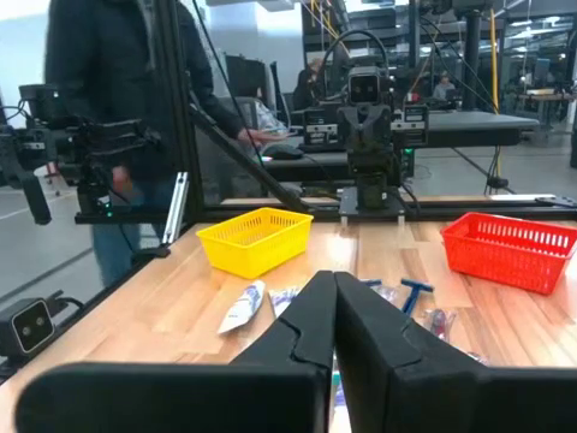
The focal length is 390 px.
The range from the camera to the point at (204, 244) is 59 cm.
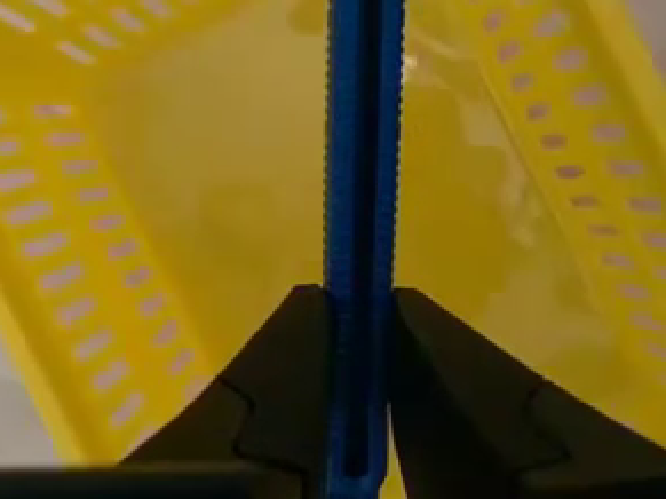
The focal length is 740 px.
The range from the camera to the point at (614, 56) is 11 cm.
